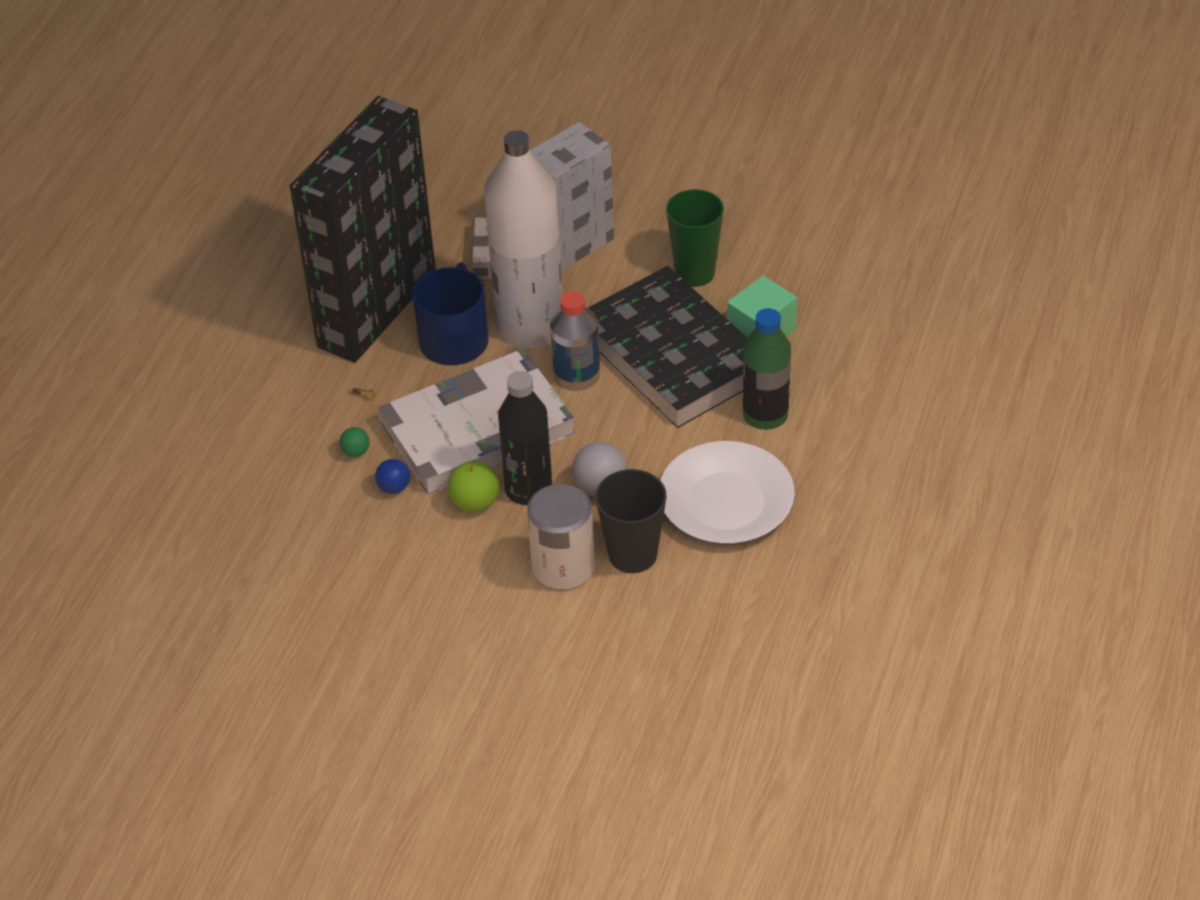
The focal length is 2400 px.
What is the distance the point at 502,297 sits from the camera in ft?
9.879

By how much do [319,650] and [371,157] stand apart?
1.984 feet

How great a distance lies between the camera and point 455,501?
2.853m

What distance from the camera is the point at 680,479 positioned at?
2886mm

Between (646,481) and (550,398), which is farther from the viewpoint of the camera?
(550,398)

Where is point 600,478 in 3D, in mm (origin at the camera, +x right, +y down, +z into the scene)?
(1, 34, 2841)

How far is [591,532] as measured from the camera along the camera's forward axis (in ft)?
9.032

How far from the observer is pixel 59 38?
11.558 feet

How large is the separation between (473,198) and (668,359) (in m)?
0.433

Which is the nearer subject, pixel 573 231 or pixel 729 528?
pixel 729 528

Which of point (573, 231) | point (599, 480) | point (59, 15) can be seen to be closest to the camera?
point (599, 480)

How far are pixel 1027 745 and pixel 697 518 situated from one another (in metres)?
0.485

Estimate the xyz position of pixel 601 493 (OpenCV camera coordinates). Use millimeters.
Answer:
(2, 50, 2765)

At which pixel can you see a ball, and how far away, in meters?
[392, 476], 2.870 meters

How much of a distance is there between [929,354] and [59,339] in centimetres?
111.8

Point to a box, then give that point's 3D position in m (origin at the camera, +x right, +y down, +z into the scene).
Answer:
(580,190), at (-0.025, -0.334, 3.083)

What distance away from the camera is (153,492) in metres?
2.916

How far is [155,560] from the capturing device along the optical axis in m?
2.843

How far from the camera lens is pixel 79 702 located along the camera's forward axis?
270.6 centimetres
